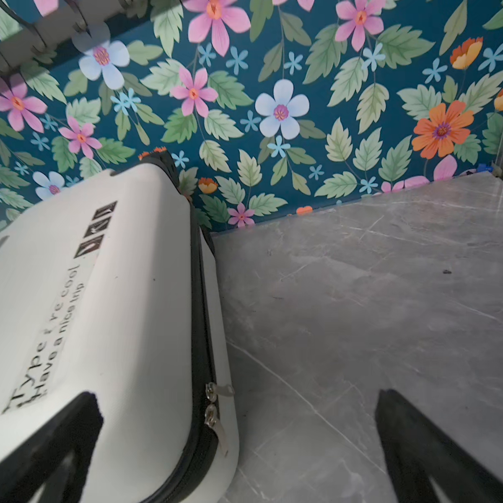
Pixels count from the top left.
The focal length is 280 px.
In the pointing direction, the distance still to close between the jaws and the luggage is 10cm.
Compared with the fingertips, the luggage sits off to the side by 11cm left.
